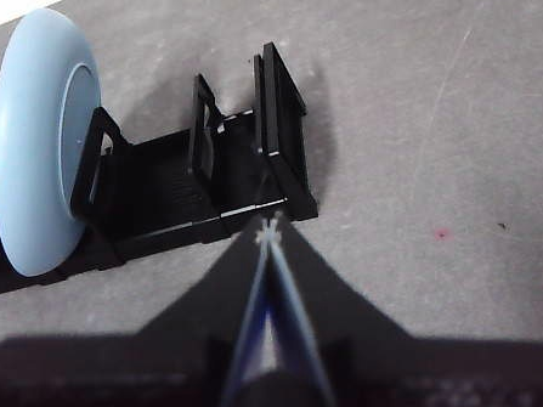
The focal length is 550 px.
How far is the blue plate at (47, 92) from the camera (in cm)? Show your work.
Physical size ≈ 18.1 cm
Edges: (24, 275), (59, 13)
Apparent size = √((59 − 24)² + (275 − 13)²) = 264 px
Depth = focal length × physical size / apparent size = 550 × 18.1 / 264 = 37.7 cm
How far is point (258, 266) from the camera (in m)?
0.101
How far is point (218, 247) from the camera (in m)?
0.419
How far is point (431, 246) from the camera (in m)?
0.355
